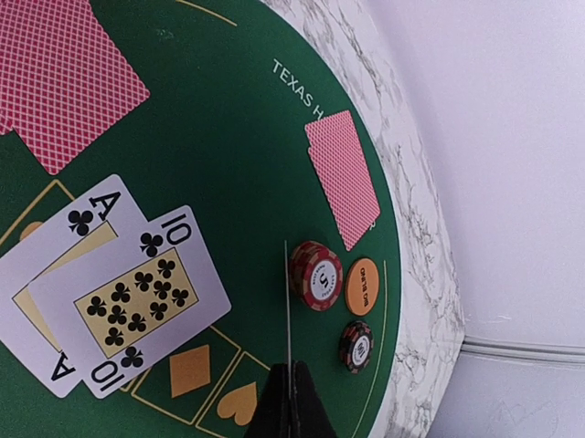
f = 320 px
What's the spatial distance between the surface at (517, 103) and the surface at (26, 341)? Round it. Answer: around 47cm
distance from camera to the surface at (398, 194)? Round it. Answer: around 32cm
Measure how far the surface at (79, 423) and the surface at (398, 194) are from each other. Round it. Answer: around 33cm
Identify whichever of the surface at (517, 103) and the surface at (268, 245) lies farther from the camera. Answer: the surface at (517, 103)
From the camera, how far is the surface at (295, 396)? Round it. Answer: around 7cm
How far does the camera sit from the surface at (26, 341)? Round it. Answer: around 9cm
